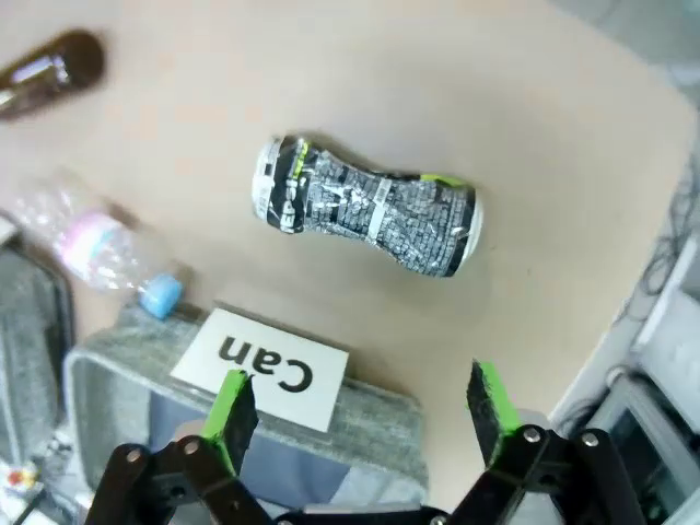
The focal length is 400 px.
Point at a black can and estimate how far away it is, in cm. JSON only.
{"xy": [368, 222], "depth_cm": 23.0}
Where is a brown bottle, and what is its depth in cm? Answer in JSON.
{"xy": [49, 69], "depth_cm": 20.4}
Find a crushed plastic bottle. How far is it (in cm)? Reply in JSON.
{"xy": [100, 246], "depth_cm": 24.7}
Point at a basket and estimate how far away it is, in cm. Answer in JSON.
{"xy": [378, 420], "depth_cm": 26.8}
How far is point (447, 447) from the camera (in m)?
0.33
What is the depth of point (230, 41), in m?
0.24
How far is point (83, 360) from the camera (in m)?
0.25
